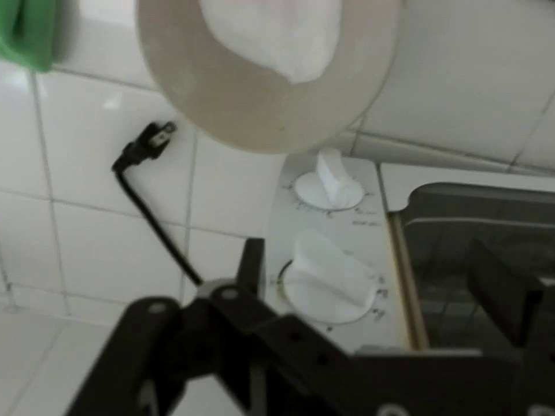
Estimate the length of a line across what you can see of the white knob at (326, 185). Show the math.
Real size ~ 3.0 cm
Edges: (303, 200), (347, 172)
Size in the image = sqrt((347 - 303)**2 + (200 - 172)**2) = 52 px
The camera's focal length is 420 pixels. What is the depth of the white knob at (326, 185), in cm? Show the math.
Distance = focal length * real size / size in the image = 420 * 3.0 / 52 = 24.2 cm
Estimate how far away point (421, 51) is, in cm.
25.9
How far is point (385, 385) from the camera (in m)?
0.08
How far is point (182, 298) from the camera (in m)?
0.40
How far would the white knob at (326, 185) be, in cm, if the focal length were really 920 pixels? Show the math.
Distance = focal length * real size / size in the image = 920 * 3.0 / 52 = 53.1 cm
